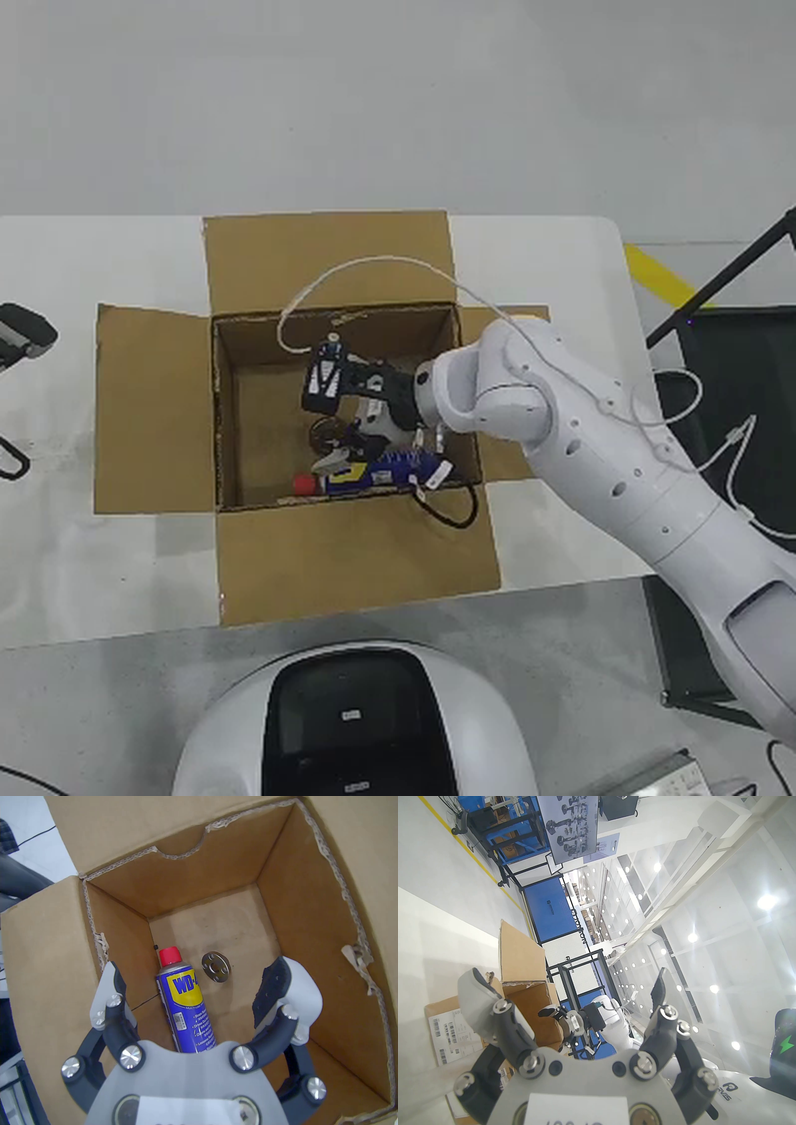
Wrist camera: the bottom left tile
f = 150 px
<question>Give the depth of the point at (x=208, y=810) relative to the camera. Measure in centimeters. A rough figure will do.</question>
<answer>Roughly 12 centimeters.</answer>
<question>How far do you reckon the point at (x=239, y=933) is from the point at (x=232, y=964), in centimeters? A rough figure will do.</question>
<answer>Roughly 6 centimeters.</answer>
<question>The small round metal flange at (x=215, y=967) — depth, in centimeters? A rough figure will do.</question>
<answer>Roughly 25 centimeters.</answer>
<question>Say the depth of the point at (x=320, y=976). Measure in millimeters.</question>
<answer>Roughly 174 millimeters.</answer>
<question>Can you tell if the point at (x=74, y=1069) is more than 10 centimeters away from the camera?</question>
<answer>No.</answer>
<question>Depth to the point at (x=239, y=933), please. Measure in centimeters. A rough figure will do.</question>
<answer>Roughly 27 centimeters.</answer>
